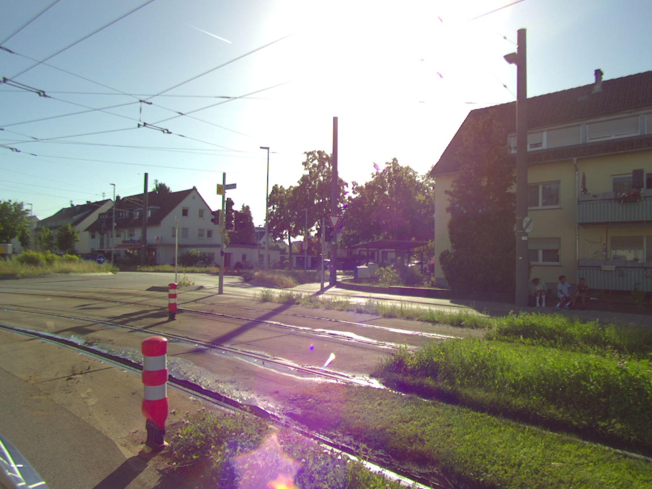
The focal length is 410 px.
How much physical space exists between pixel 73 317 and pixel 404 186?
41.0 m

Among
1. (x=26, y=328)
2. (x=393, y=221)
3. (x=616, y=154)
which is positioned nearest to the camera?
(x=26, y=328)

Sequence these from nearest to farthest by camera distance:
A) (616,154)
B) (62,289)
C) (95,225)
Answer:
1. (62,289)
2. (616,154)
3. (95,225)

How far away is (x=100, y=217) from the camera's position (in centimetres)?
7032

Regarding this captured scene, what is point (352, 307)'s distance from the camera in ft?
37.8

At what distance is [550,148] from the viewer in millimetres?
20462

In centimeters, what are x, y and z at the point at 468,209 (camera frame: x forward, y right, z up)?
(1788, 620, 148)

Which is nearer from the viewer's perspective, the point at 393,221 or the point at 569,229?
the point at 569,229

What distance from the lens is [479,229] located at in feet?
57.7

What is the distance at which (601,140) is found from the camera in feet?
62.5

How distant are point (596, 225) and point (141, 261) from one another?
4421cm

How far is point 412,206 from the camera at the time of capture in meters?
46.5

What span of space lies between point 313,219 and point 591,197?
102ft

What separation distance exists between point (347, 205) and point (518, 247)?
30.3 m

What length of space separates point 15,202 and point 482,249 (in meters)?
79.8

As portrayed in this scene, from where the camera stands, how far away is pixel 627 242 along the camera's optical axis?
714 inches

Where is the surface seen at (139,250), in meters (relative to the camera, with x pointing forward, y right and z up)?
(58.09, -26.01, -0.78)

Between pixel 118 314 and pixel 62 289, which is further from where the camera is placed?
pixel 62 289

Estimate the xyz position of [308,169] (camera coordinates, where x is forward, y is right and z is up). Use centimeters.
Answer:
(4698, -197, 832)

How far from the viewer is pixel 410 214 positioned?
47.6 metres

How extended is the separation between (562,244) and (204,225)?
160ft

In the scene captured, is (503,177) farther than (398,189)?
No

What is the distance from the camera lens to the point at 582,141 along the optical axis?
19.5 metres
